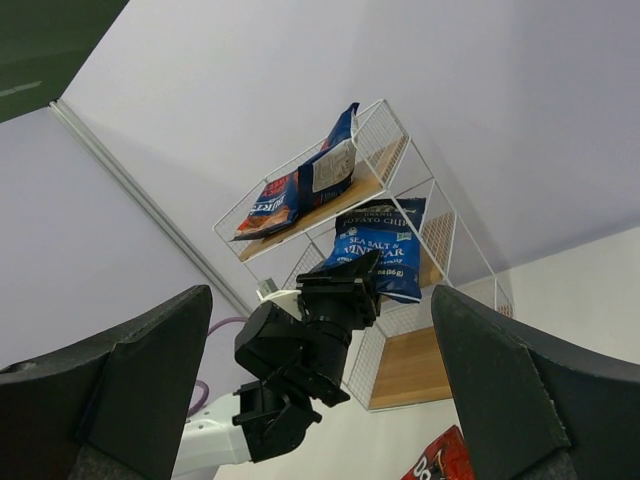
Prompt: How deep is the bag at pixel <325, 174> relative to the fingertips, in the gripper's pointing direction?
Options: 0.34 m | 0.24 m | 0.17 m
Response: 0.34 m

